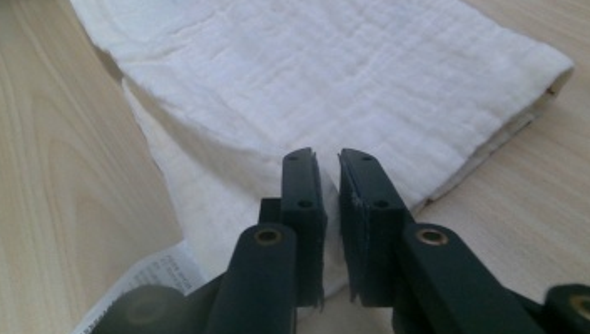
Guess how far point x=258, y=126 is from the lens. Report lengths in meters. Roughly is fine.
About 0.14 meters.
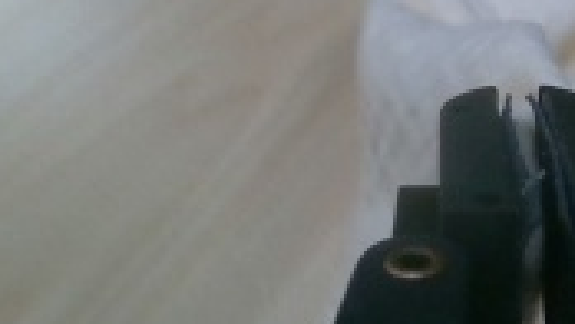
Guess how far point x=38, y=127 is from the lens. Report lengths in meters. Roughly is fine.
About 0.23 meters.
